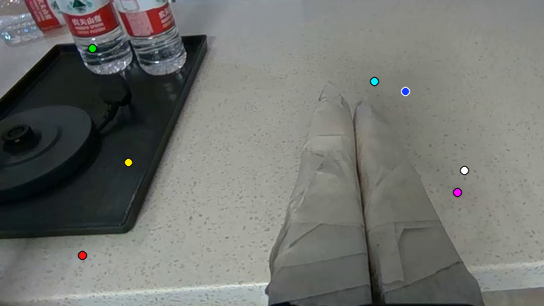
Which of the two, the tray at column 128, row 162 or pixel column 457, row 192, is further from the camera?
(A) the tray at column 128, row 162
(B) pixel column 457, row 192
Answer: (A) the tray at column 128, row 162
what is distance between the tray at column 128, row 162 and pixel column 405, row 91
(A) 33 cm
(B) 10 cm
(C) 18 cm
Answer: (A) 33 cm
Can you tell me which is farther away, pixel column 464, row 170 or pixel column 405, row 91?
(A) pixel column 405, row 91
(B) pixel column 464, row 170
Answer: (A) pixel column 405, row 91
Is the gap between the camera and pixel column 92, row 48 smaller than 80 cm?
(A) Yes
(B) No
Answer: (A) Yes
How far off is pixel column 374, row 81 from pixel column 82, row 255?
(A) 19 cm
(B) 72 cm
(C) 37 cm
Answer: (C) 37 cm
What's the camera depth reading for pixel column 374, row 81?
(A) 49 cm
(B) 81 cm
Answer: (A) 49 cm
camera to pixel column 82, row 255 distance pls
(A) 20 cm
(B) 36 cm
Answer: (B) 36 cm
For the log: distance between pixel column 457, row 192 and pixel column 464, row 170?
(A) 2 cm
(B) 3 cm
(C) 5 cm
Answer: (B) 3 cm
